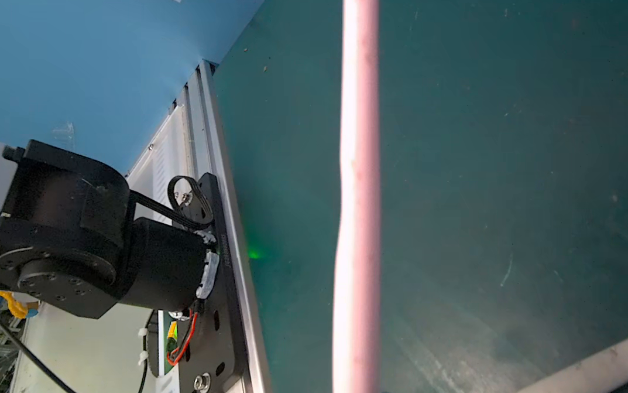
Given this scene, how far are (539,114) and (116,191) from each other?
0.26m

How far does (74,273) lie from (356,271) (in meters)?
0.24

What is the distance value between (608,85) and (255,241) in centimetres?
24.7

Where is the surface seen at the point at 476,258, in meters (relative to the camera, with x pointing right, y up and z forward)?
(0.077, -0.027, 0.179)

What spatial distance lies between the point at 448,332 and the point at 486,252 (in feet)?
0.13

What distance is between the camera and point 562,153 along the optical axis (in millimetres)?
166

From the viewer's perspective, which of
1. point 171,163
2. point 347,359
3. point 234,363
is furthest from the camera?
point 171,163

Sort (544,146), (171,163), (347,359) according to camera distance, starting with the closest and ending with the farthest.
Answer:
1. (347,359)
2. (544,146)
3. (171,163)

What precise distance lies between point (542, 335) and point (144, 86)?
53.5 cm

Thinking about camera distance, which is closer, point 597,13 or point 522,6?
point 597,13

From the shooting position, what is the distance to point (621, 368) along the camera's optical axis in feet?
0.41

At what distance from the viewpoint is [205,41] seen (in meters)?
0.52

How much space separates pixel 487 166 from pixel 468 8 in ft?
0.34

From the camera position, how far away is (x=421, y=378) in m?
0.18

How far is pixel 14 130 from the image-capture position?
0.55 metres

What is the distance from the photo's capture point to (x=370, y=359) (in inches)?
2.96

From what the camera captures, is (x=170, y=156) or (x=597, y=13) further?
(x=170, y=156)

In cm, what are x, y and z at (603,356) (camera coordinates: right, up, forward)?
(10.3, -5.3, 13.0)

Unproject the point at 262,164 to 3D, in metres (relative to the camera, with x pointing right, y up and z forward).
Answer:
(-0.043, 0.027, 0.350)

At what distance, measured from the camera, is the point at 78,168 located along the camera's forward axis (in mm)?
263

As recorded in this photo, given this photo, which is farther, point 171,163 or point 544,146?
point 171,163

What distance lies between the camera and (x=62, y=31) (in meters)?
0.48

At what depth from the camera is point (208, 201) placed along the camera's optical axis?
368 mm
